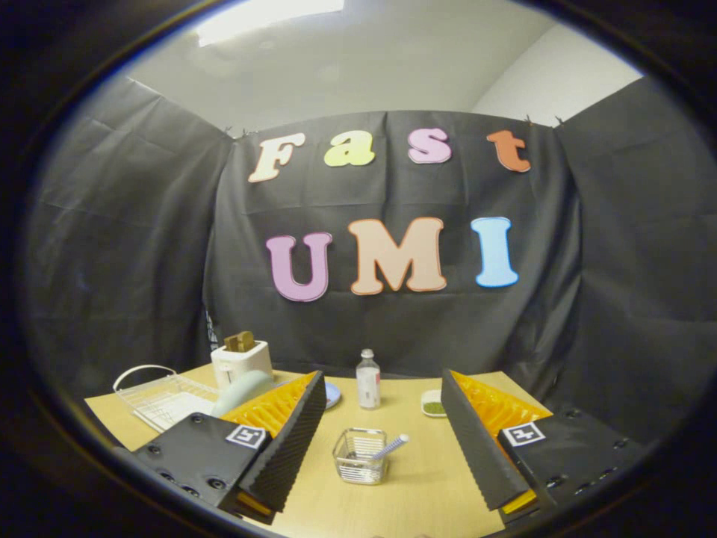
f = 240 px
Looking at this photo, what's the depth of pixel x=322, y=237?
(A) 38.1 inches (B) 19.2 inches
A
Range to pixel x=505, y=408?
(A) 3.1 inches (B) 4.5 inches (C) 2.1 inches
A
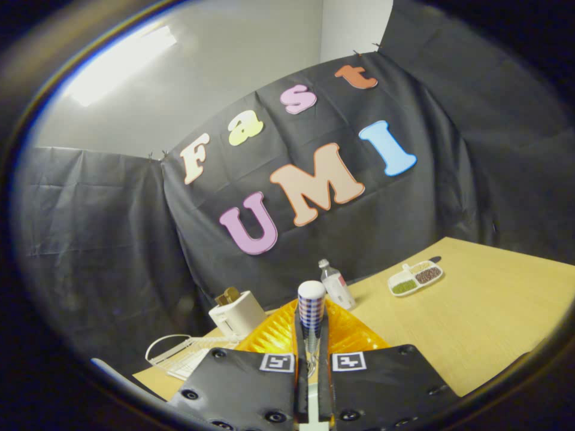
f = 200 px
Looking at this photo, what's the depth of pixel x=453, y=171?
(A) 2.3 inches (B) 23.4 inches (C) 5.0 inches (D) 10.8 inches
B
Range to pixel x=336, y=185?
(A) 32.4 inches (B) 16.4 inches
A
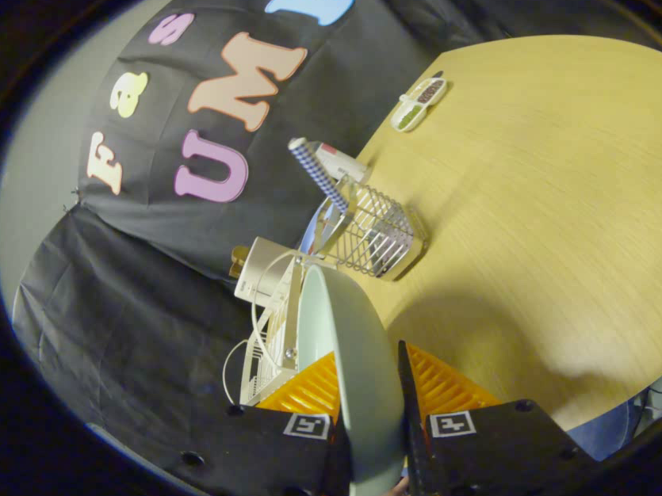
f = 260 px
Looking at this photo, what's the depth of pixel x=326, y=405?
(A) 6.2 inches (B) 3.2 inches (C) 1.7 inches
B
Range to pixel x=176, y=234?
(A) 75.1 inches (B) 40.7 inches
B
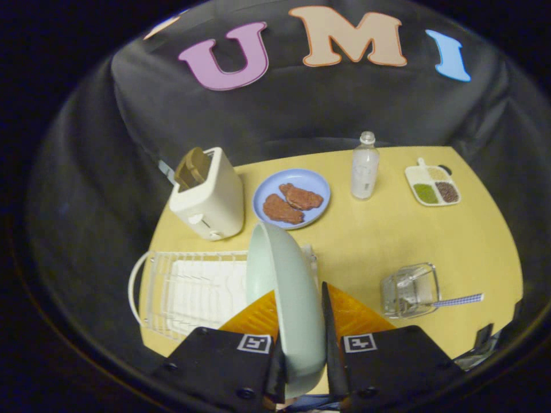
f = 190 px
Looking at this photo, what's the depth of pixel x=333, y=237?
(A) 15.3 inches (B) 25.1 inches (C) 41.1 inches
A
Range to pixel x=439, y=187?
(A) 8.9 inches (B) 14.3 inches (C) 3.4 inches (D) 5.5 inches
B
